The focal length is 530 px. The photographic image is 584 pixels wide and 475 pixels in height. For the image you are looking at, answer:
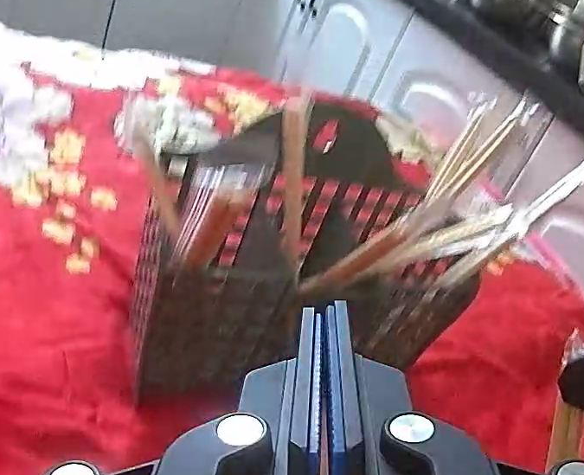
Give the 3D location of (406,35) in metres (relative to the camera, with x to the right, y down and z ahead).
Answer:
(0.217, -0.383, 0.950)

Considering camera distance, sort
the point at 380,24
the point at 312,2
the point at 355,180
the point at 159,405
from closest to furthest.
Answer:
1. the point at 159,405
2. the point at 355,180
3. the point at 380,24
4. the point at 312,2

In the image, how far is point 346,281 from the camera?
253mm

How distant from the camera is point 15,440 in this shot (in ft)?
0.744

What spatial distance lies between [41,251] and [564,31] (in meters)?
0.822

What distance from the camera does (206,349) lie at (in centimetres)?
26.8

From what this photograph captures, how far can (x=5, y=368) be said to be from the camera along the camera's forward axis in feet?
0.828

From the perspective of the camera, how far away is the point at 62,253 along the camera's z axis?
0.335 metres

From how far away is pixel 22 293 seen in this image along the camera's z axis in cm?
29.7

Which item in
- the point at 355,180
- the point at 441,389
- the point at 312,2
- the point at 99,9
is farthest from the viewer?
the point at 99,9

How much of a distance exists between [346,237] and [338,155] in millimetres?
46

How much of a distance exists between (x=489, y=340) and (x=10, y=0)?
1580 mm

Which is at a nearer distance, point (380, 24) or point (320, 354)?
point (320, 354)

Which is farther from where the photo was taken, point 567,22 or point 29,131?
point 567,22

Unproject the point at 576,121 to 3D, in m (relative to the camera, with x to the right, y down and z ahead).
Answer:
(0.376, -0.149, 0.623)

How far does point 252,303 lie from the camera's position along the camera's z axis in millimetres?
250

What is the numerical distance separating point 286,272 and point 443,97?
28.47 inches

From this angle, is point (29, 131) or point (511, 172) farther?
point (511, 172)

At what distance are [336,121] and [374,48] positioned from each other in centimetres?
84.0

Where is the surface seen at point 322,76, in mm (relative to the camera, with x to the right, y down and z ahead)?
(70, -380, 1222)

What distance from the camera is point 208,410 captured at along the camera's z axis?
29.1 centimetres

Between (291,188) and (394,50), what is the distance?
859mm

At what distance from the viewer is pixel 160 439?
264 millimetres
